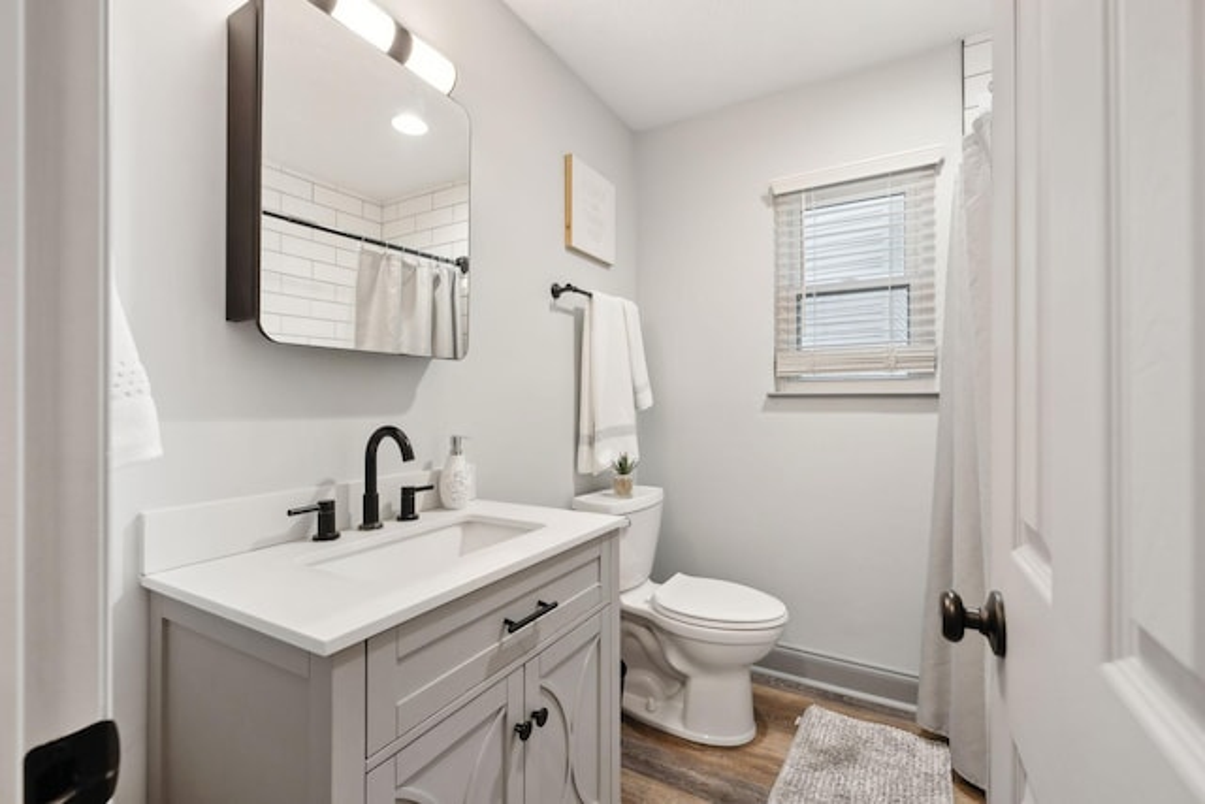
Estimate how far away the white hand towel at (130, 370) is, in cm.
79.3
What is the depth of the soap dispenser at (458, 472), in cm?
145.0
